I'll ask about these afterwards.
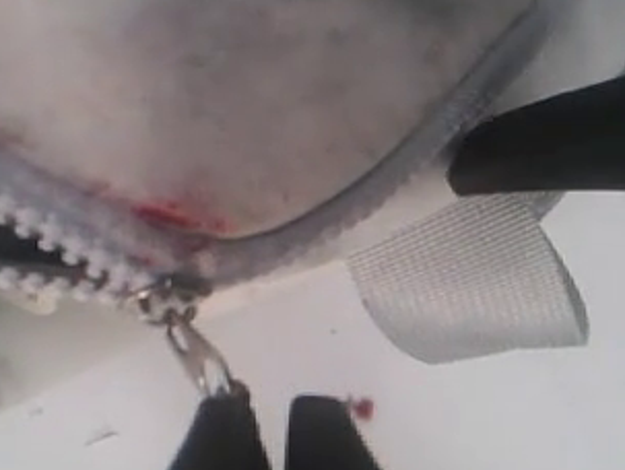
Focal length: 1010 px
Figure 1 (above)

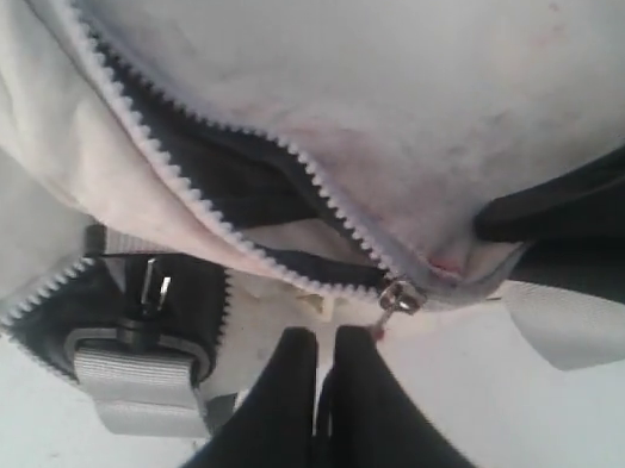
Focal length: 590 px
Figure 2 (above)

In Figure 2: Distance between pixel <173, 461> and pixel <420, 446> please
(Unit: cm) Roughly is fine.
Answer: About 20 centimetres
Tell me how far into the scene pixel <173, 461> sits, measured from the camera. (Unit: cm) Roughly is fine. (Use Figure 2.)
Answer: About 25 centimetres
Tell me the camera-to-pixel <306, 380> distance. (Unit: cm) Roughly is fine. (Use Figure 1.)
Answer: About 28 centimetres
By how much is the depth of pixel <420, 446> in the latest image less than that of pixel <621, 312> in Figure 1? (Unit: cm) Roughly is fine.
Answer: 25 centimetres
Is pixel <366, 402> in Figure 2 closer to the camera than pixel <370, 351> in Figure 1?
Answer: Yes
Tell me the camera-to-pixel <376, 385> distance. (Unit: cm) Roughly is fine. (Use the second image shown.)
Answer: About 9 centimetres
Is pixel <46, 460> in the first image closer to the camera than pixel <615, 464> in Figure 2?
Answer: Yes
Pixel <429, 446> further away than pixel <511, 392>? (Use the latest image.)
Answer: No
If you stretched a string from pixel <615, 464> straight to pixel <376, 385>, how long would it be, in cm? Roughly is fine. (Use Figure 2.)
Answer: About 26 centimetres
